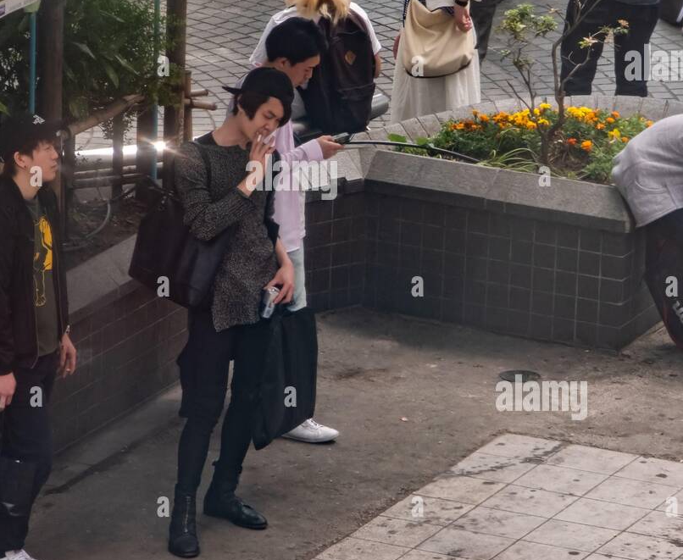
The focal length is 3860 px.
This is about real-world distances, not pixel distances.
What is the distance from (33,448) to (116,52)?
3210mm

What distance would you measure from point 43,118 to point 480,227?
310 centimetres

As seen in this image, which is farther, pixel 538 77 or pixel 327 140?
pixel 538 77

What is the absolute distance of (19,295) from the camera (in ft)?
43.6

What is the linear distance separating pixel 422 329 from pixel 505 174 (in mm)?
953

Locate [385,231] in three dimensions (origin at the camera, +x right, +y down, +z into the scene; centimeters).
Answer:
(22, -23, 1864)

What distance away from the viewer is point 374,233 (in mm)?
18706

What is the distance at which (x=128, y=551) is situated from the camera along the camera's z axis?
47.4 feet

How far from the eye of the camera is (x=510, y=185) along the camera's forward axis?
1801 cm

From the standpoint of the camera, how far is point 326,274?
1867cm

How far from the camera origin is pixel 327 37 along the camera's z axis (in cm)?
1791

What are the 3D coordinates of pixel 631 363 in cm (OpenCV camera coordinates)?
(134, 39, 1779)

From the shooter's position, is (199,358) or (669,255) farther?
(669,255)

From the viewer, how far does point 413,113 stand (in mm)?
20417

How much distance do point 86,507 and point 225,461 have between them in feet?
2.24

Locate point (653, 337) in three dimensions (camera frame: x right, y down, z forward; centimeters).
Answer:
(149, 27, 1839)

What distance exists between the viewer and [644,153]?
17.5 m

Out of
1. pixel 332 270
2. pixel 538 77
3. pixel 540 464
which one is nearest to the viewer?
pixel 540 464

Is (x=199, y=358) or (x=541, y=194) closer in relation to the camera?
(x=199, y=358)

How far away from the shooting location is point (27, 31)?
15.8m

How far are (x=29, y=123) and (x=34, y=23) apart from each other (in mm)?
2254

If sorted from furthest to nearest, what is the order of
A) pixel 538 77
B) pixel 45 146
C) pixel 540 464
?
pixel 538 77 > pixel 540 464 > pixel 45 146

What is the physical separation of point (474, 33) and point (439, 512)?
5770 millimetres
